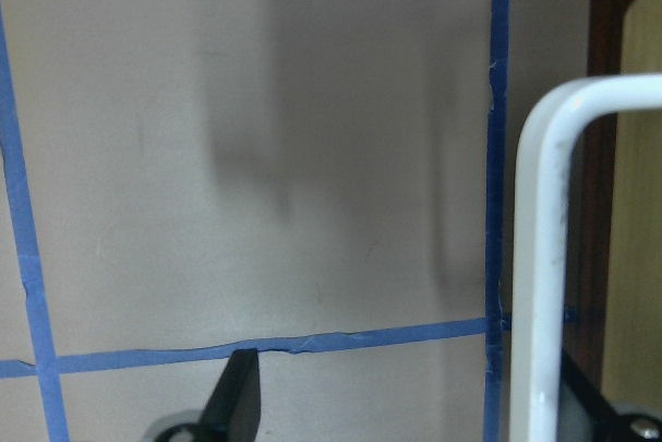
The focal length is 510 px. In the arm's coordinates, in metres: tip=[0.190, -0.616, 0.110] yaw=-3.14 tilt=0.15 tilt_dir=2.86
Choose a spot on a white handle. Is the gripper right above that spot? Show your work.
White handle: at (573, 104)
Going straight down, the gripper lands at: (345, 256)
Gap right in the picture ≈ 0.050 m
Gap up in the picture ≈ 0.081 m
Picture right, in the arm's axes = (cos(yaw), sin(yaw)) = (cos(-3.14), sin(-3.14)) = (-1.000, -0.002)
Picture up, in the arm's axes = (-sin(yaw), cos(yaw)) = (0.002, -1.000)
Move = gap right × picture right + gap up × picture up = 0.050 × (-1.000, -0.002) + 0.081 × (0.002, -1.000) = (-0.050, -0.081) m
New position = tip + move = (0.190, -0.616) + (-0.050, -0.081) = (0.140, -0.697) m
Length of the move = √((-0.050)² + (-0.081)²) = 0.095 m
Lined up (within 0.02 m)? 0.095 ≥ 0.02, so no
